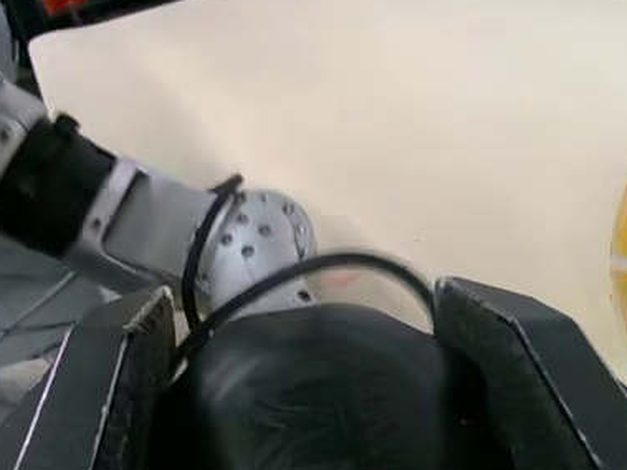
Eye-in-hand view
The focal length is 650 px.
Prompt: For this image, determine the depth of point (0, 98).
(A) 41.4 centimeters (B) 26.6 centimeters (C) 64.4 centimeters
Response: B

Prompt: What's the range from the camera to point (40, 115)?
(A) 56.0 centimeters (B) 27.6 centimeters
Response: B

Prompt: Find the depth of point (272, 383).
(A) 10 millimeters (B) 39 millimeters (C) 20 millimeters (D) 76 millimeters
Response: D

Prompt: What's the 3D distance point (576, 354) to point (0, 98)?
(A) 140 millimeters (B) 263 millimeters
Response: B

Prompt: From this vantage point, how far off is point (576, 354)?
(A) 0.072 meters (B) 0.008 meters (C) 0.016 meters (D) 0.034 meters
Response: A

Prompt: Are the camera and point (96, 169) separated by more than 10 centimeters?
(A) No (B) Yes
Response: B

